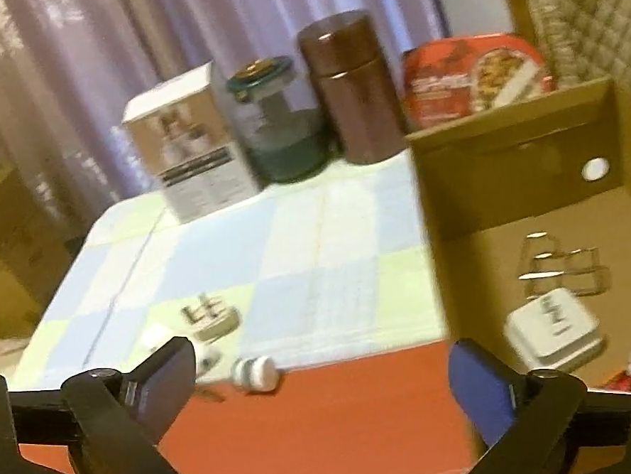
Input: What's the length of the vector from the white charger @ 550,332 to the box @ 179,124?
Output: 548 millimeters
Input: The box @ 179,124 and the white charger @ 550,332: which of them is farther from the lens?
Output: the box
